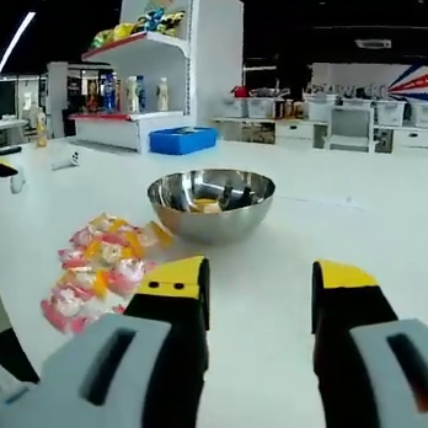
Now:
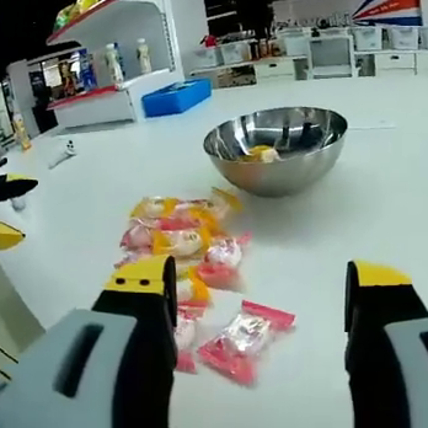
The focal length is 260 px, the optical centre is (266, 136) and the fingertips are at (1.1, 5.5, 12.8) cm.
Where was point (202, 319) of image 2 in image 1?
[88, 302]
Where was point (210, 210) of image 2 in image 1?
[139, 237]
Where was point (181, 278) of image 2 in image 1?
[90, 274]
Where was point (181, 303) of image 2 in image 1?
[80, 287]
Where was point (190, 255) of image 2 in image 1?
[109, 263]
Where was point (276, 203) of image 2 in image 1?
[206, 248]
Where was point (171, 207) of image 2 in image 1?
[117, 226]
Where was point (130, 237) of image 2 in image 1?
[78, 237]
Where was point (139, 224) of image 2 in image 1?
[87, 230]
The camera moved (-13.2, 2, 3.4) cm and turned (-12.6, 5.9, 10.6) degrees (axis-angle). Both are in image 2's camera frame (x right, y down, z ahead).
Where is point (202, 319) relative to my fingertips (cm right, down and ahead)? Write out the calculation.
Match in image 1: (88, 302)
Lens distortion: too large to triangulate
Depth by eye ≈ 18.8 cm
Right of the camera ≈ -5.9 cm
Down from the camera ≈ 16.6 cm
Offset = (right, down, depth) - fingertips = (-5.9, 16.6, 18.8) - (1.1, 5.5, 12.8) = (-7.0, 11.1, 6.0) cm
Would closing now pinch that exact spot? no
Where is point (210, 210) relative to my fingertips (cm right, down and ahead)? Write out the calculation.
Match in image 1: (139, 237)
Lens distortion: too large to triangulate
Depth by eye ≈ 31.0 cm
Right of the camera ≈ -7.0 cm
Down from the camera ≈ 9.3 cm
Offset = (right, down, depth) - fingertips = (-7.0, 9.3, 31.0) - (1.1, 5.5, 12.8) = (-8.1, 3.8, 18.2) cm
Would closing now pinch that exact spot? no
